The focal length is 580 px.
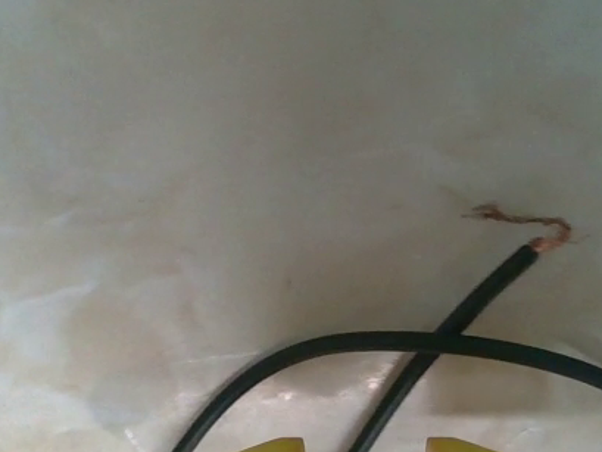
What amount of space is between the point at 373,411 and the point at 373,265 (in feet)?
0.09

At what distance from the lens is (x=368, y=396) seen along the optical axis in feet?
0.34

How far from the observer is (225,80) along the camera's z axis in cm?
8.9

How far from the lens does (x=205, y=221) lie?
9.8 cm

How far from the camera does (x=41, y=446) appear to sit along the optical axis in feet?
0.40

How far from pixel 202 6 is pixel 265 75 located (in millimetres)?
13

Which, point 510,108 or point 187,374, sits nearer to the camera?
point 510,108

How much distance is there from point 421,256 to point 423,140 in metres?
0.02

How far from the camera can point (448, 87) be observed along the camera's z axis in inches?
3.26

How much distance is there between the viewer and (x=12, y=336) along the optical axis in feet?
0.37

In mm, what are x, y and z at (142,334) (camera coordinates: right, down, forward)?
(-28, 20, 107)

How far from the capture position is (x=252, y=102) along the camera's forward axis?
0.09m

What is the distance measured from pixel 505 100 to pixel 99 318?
7.9 cm

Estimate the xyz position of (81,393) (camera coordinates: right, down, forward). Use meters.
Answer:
(-0.042, 0.032, 0.114)

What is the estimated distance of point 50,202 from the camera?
0.10m

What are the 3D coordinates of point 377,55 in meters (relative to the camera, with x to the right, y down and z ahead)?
(0.011, -0.025, 0.084)

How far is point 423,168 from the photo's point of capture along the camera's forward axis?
8.7 cm

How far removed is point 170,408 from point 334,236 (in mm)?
48

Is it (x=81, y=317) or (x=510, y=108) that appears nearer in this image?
(x=510, y=108)
